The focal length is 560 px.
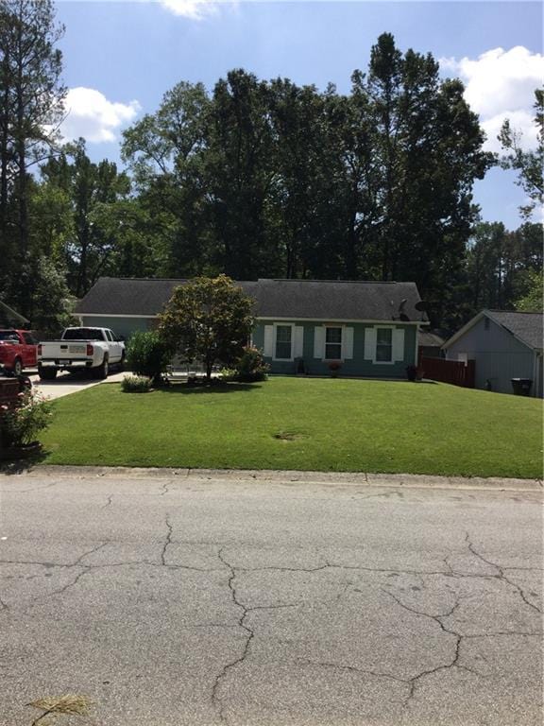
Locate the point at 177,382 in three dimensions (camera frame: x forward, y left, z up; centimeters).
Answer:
(1906, 323, -66)

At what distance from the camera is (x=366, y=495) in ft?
23.4

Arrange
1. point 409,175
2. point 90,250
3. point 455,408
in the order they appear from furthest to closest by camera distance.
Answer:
point 90,250
point 409,175
point 455,408

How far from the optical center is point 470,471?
8203 millimetres

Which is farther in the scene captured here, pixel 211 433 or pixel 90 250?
pixel 90 250

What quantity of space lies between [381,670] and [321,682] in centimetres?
37

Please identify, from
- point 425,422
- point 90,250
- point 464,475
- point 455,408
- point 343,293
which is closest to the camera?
point 464,475

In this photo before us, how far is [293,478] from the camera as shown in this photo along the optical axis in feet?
26.1

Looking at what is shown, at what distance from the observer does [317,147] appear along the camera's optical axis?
152ft

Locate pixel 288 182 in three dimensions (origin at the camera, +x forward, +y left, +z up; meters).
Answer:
(46.53, -1.37, 14.94)

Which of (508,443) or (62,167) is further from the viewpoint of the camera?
(62,167)

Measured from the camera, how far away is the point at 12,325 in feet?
104

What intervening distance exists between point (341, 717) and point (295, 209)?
152ft

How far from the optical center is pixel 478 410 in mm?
14172

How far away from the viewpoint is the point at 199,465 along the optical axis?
8.36 m

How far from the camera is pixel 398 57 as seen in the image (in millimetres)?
45875

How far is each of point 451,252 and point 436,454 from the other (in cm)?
4106

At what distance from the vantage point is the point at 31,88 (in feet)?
110

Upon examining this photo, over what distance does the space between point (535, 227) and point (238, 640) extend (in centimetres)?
8567

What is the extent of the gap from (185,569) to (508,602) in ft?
8.14

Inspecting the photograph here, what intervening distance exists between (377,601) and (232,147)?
152 feet

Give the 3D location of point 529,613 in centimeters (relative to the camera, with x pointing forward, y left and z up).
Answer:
(392, -180, -176)

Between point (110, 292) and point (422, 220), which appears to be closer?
point (110, 292)
